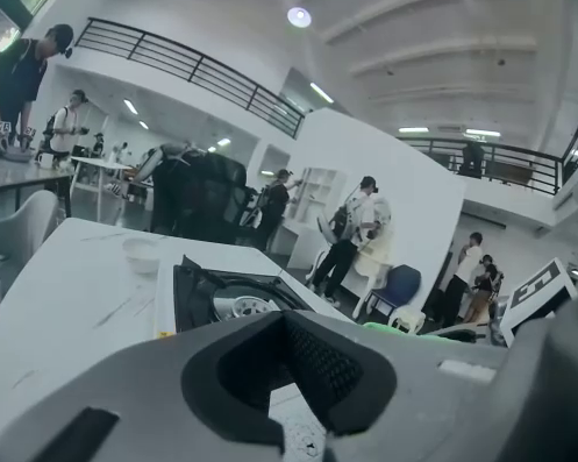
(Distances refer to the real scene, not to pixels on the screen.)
**Distance, point (285, 144) to point (429, 303)? Round it.**
About 4.5 meters.

**How far from the camera would you say point (264, 232) is? Round it.**
About 3.2 meters.

**Give me the direct distance from point (365, 73) to point (264, 232). Round it.**
About 6.0 meters.

**What depth does the camera see point (194, 96) at? Round it.**
About 2.8 meters.

**Of point (370, 153) and point (365, 73), which lies nearer to the camera?**
Point (370, 153).

